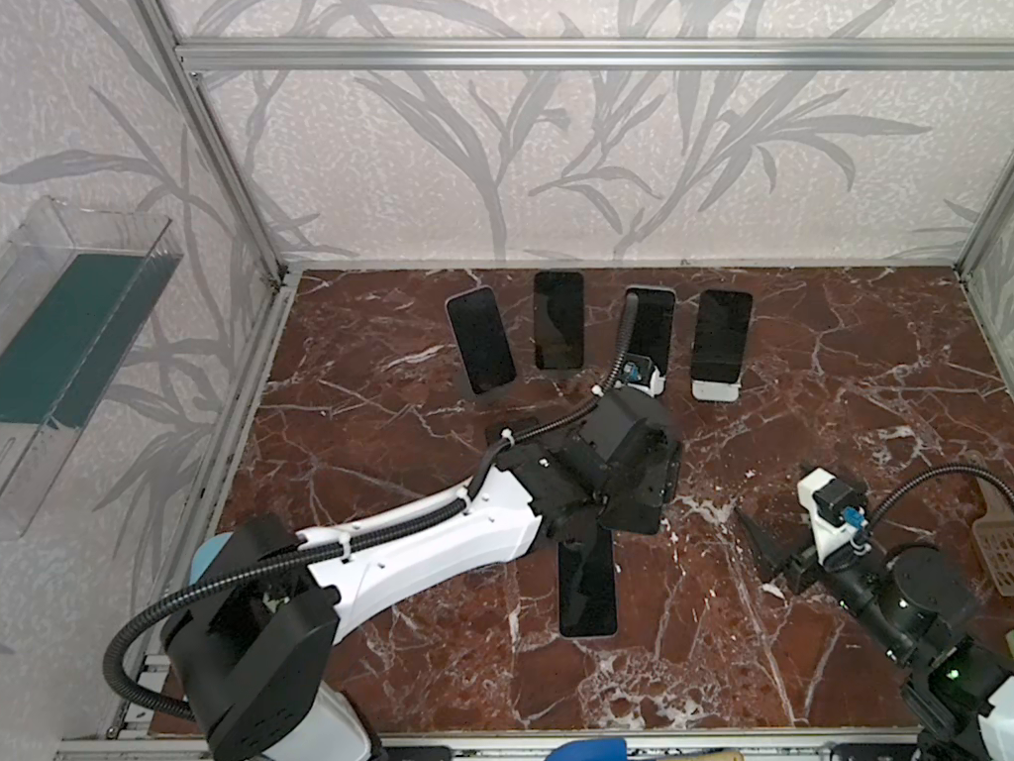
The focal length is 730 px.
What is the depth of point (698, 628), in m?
0.86
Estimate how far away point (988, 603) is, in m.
0.89
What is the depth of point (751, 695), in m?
0.82
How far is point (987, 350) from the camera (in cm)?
114.8
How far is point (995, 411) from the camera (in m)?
1.07
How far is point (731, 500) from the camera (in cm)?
97.2
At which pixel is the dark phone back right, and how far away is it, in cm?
(715, 362), 104.7 cm
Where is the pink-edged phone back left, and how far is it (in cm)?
(475, 315), 99.1 cm
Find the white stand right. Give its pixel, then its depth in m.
(703, 389), 1.075 m
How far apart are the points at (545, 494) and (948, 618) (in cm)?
34.6
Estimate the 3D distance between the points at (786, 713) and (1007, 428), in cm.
53.6
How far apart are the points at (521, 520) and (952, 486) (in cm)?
69.5
